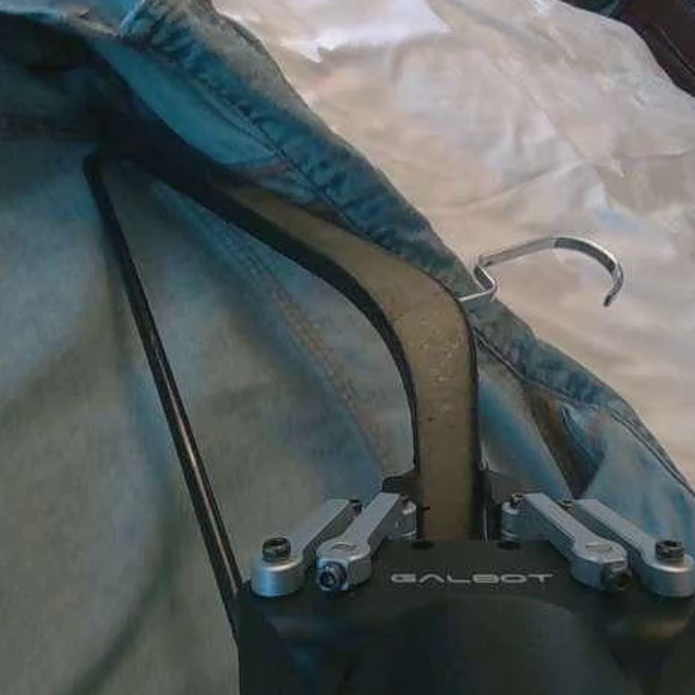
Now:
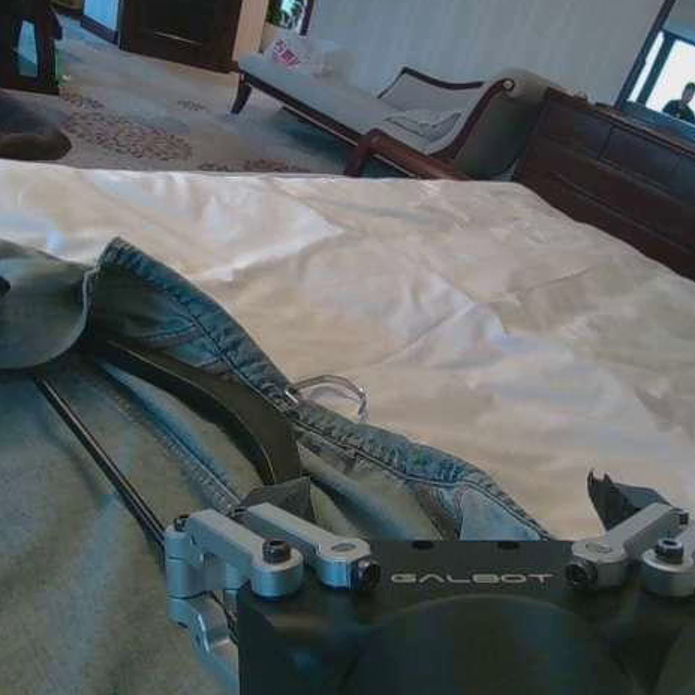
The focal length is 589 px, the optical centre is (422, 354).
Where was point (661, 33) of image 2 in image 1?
out of view
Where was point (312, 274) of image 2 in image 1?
[407, 77]
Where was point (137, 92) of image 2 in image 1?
out of view
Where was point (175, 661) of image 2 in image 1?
[230, 525]
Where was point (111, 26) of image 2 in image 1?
out of view
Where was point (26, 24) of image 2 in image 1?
out of view
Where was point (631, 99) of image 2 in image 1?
out of view
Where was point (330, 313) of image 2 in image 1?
[421, 132]
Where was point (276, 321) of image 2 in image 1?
[361, 126]
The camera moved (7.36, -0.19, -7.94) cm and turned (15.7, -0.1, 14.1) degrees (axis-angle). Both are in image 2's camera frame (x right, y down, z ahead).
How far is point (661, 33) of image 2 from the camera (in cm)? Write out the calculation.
In image 1: out of view, so can't triangulate
Depth by eye: about 299.2 cm
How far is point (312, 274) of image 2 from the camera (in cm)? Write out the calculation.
In image 1: (407, 77)
Lens distortion: small
Without the rotation = (407, 77) rotated by (-15.7, 0.1, -14.1) degrees = (366, 265)
Parallax in x = 366 - 312 = 54 px
Pixels from centre = 366 - 422 = -56 px
Depth = (focal length * move right - pixels from centre * move ahead) / parallax = (589 * 7.36 - (-56) * (-7.94)) / 54 = (4335.04 - 444.64) / 54 = 3890.4 / 54 = 72.0 cm
